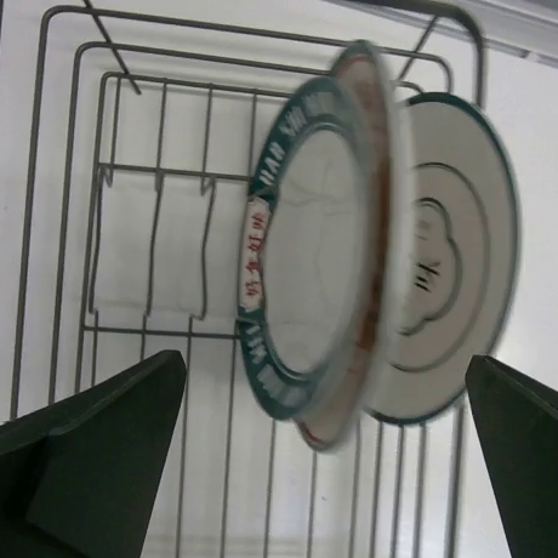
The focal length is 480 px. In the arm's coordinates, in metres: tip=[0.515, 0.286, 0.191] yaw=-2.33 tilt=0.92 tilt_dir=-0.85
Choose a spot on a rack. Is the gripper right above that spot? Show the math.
Rack: pixel (379, 508)
Spot straight below the gripper: (290, 342)
Error right in the picture ≈ 0.067 m
Error up in the picture ≈ -0.127 m
Picture right, in the arm's axes = (cos(yaw), sin(yaw)) = (cos(-2.33), sin(-2.33)) = (-0.688, -0.725)
Picture up, in the arm's axes = (-sin(yaw), cos(yaw)) = (0.725, -0.688)
Move = error right * picture right + error up * picture up = 0.067 * (-0.688, -0.725) + (-0.127) * (0.725, -0.688) = (-0.138, 0.039) m
Goal = tip + move = (0.515, 0.286) + (-0.138, 0.039) = (0.377, 0.325) m
Length of the move = sqrt((-0.138)^2 + 0.039^2) = 0.143 m
Lined up (within 0.02 m)? 0.143 >= 0.02, so no
